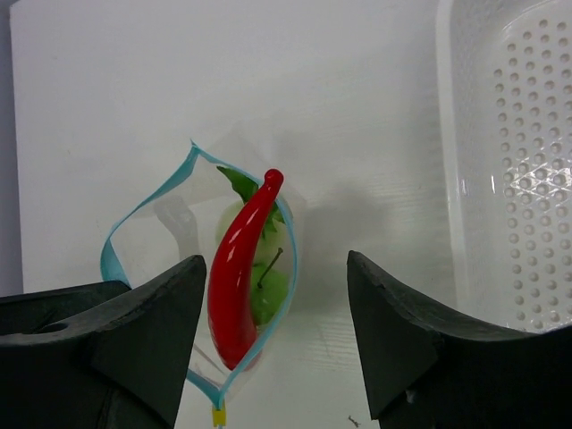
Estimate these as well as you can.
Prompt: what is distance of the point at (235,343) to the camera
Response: about 21.2 centimeters

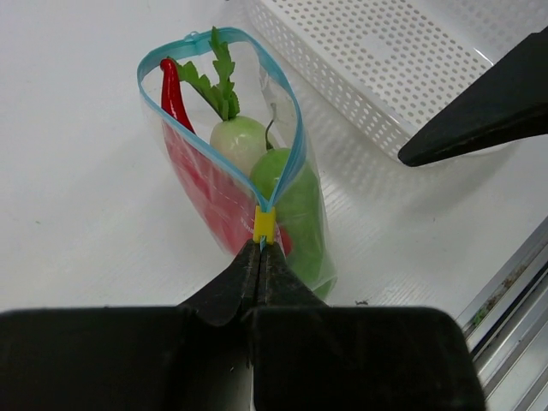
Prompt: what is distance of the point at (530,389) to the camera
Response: about 29.5 centimeters

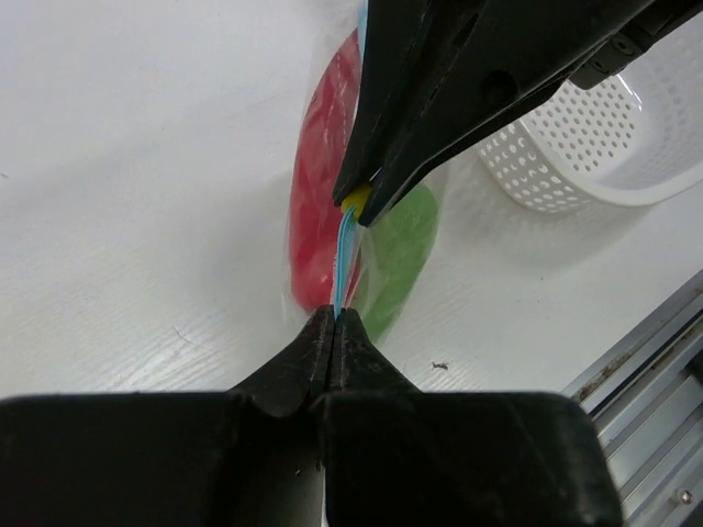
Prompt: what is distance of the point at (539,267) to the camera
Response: about 34.8 centimeters

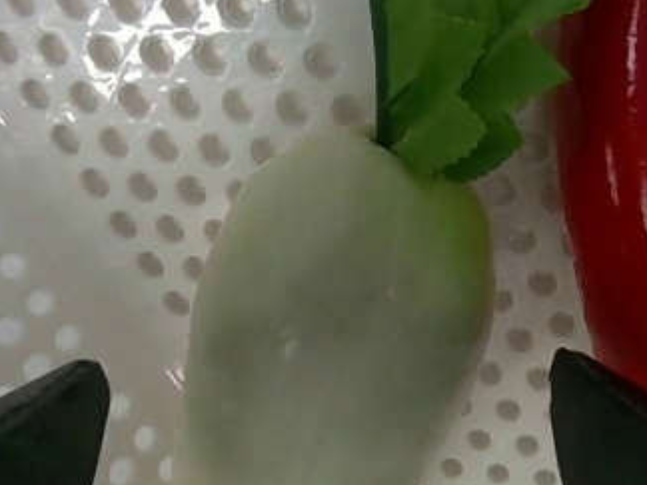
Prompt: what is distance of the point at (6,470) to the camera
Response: about 10.7 centimeters

